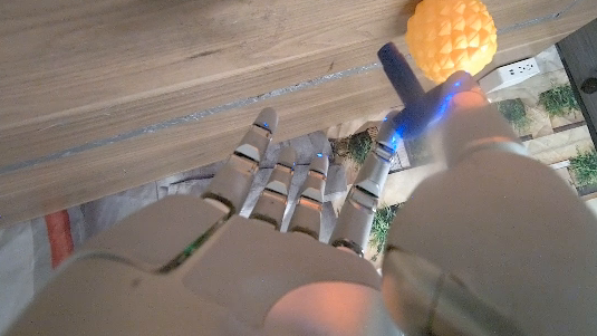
Operator: Is it the surface at (288,107) or the surface at (132,79) that's closer to the camera?
A. the surface at (132,79) B. the surface at (288,107)
Robot: A. the surface at (132,79)
Operator: Is the surface at (121,98) at less than 20 cm from the camera?
A. Yes B. No
Robot: B. No
Operator: What's the range from the camera to the surface at (267,56)?
A. 16 cm B. 8 cm C. 58 cm D. 30 cm
Robot: D. 30 cm
Operator: Work out which of the surface at (240,18) and the surface at (48,138) is closer to the camera.
A. the surface at (240,18) B. the surface at (48,138)
Robot: A. the surface at (240,18)
Operator: Estimate the true distance between the surface at (132,79) and the surface at (121,98).
A. 4 cm B. 2 cm
Robot: A. 4 cm
Operator: Estimate depth: the surface at (186,67).
A. 28 cm B. 47 cm
Robot: A. 28 cm
